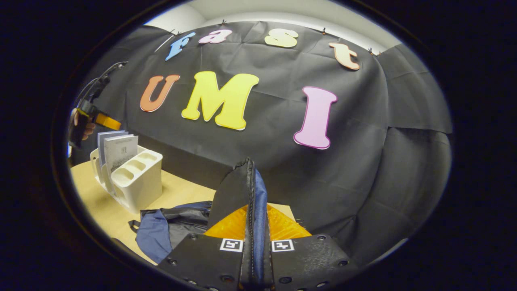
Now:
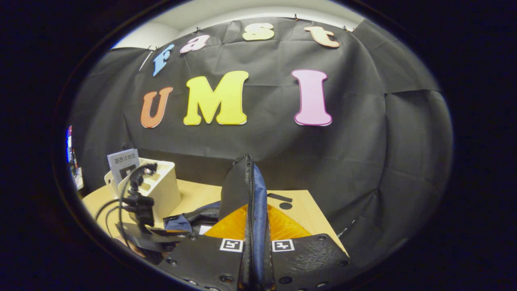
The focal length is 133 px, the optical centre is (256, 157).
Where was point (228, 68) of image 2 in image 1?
[240, 69]
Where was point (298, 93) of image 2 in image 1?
[303, 111]
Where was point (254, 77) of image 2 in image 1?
[263, 85]
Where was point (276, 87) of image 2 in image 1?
[283, 99]
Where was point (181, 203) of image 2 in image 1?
[161, 197]
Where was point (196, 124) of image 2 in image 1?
[193, 119]
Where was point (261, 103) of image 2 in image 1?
[264, 113]
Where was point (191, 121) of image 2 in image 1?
[189, 115]
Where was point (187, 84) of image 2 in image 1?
[195, 76]
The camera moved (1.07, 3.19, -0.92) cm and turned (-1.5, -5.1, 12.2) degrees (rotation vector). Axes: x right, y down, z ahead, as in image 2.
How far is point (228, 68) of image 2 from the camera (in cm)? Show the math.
Match in image 1: (240, 69)
Lens distortion: too large to triangulate
Depth by eye ≈ 53.2 cm
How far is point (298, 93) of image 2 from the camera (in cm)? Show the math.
Match in image 1: (303, 111)
Lens distortion: too large to triangulate
Depth by eye ≈ 49.5 cm
